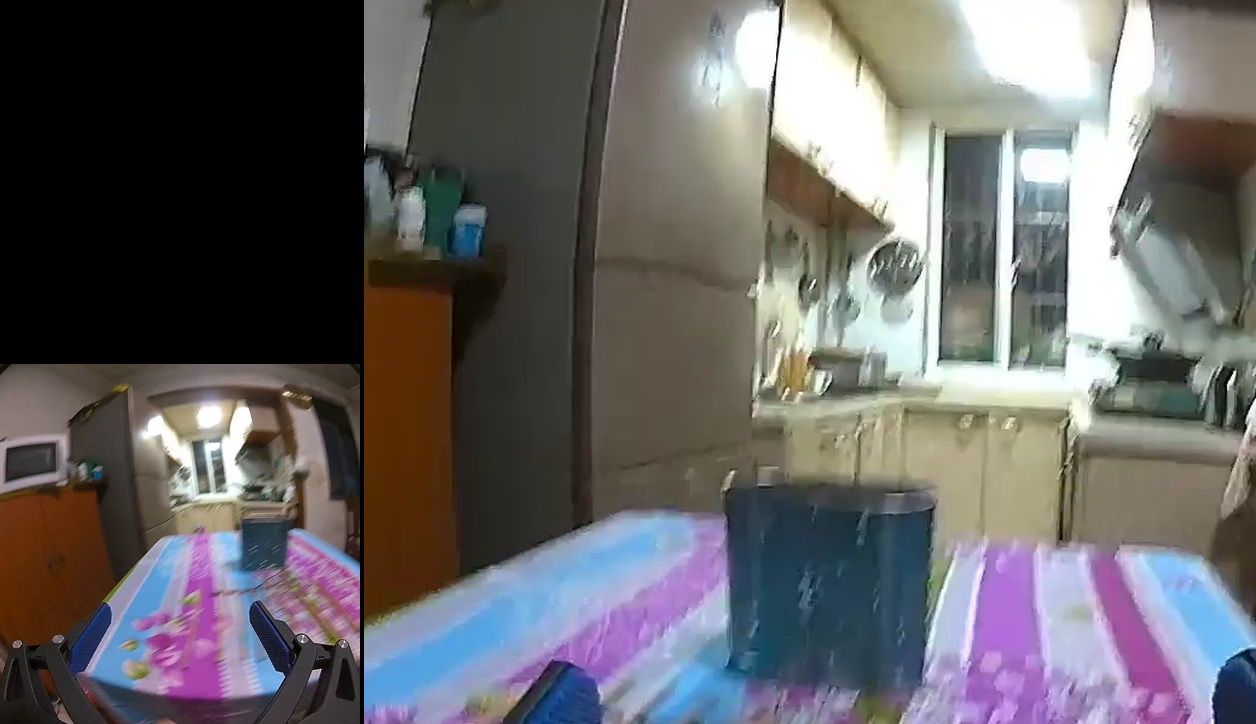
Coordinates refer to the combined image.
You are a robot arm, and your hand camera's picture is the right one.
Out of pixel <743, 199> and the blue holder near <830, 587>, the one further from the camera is pixel <743, 199>.
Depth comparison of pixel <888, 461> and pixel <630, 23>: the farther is pixel <888, 461>.
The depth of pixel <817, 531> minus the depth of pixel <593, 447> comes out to -681mm.
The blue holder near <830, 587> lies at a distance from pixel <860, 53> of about 3032mm.
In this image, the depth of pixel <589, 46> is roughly 1183mm.
